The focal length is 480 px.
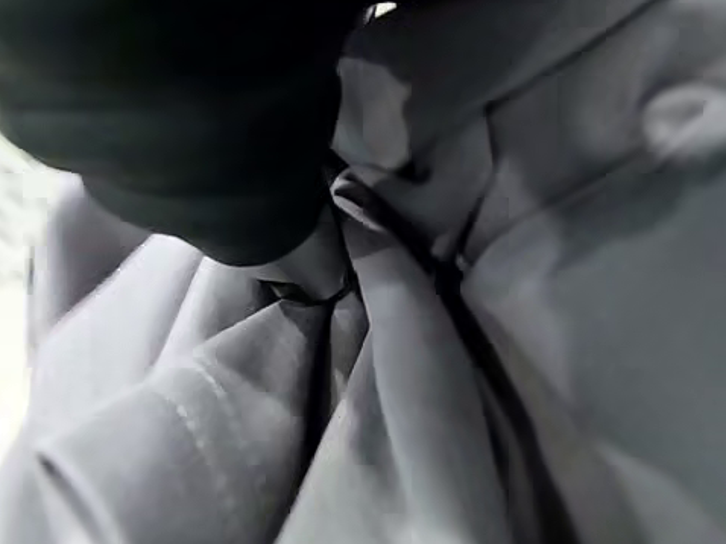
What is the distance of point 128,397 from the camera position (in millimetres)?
67

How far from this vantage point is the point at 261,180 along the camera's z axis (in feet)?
0.208

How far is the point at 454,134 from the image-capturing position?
8.7 cm

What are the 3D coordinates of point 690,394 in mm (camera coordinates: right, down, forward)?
(46, 17, 64)

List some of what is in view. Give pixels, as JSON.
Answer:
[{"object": "grey cloth", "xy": [532, 382]}]

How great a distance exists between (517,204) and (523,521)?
5.1 cm

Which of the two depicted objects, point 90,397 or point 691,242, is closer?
point 691,242

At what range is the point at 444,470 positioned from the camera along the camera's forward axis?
2.46 inches

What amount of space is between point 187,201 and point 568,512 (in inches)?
2.71

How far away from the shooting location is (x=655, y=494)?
64 millimetres

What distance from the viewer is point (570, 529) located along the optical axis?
0.221 ft

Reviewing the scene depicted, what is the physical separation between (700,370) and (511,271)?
0.097 feet

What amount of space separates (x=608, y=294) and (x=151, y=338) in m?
0.085

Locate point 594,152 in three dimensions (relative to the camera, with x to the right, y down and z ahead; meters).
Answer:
(0.040, -0.021, 0.081)

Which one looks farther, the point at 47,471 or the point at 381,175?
the point at 381,175

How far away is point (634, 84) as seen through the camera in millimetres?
80

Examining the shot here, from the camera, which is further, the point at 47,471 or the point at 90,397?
the point at 90,397

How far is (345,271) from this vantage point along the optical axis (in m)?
0.089
